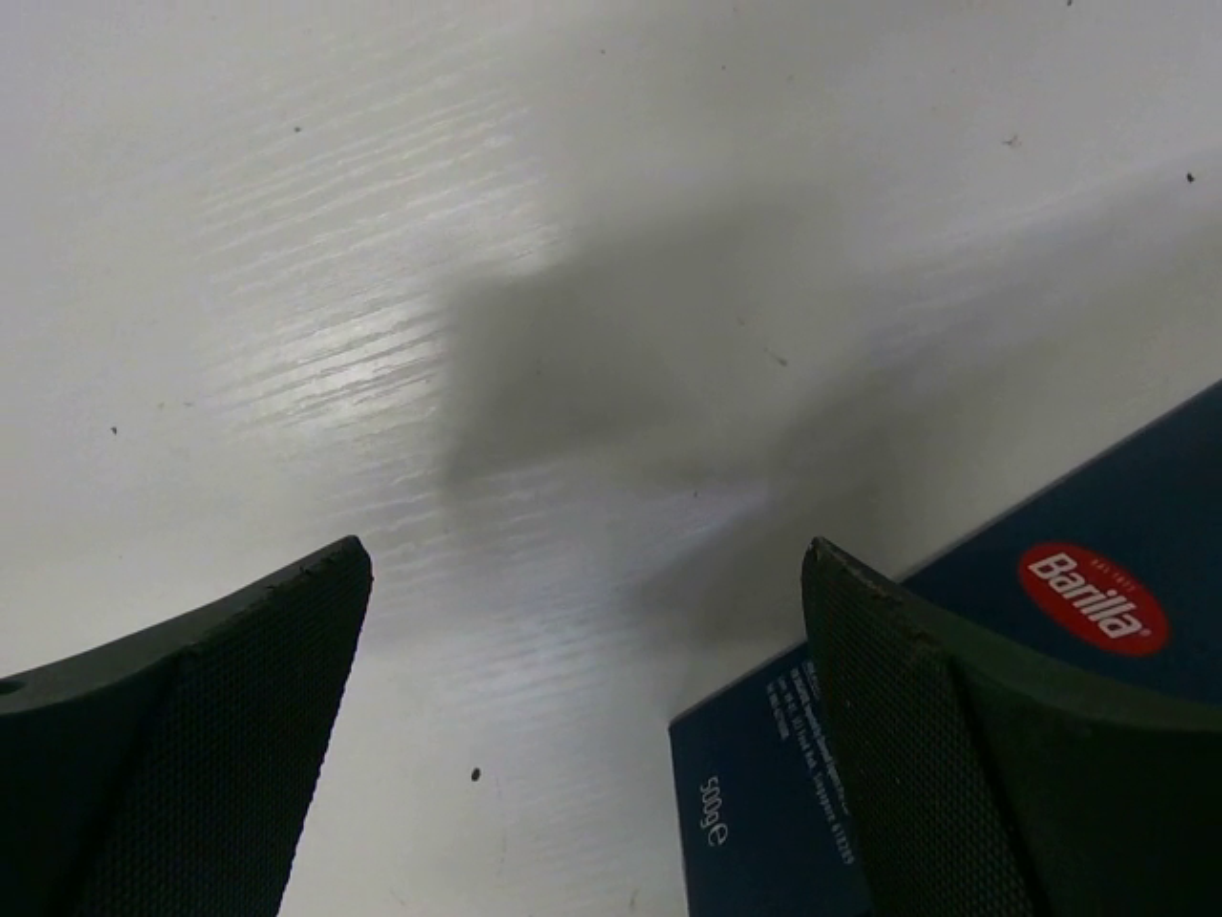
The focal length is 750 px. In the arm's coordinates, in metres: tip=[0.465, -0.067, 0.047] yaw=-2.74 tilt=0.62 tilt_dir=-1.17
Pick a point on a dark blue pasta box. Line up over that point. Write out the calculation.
Dark blue pasta box: at (1096, 574)
Where the gripper would land: (586, 502)
Gap right in the picture ~ 0.100 m
Gap up in the picture ~ -0.002 m
Picture right, in the arm's axes = (cos(yaw), sin(yaw)) = (cos(-2.74), sin(-2.74)) = (-0.920, -0.391)
Picture up, in the arm's axes = (-sin(yaw), cos(yaw)) = (0.391, -0.920)
Move = gap right * picture right + gap up * picture up = 0.100 * (-0.920, -0.391) + (-0.002) * (0.391, -0.920) = (-0.093, -0.037) m
New position = tip + move = (0.465, -0.067) + (-0.093, -0.037) = (0.372, -0.104) m
Distance to move = sqrt((-0.093)**2 + (-0.037)**2) = 0.100 m
Lined up to begin with (within 0.02 m)? 0.100 >= 0.02, so no
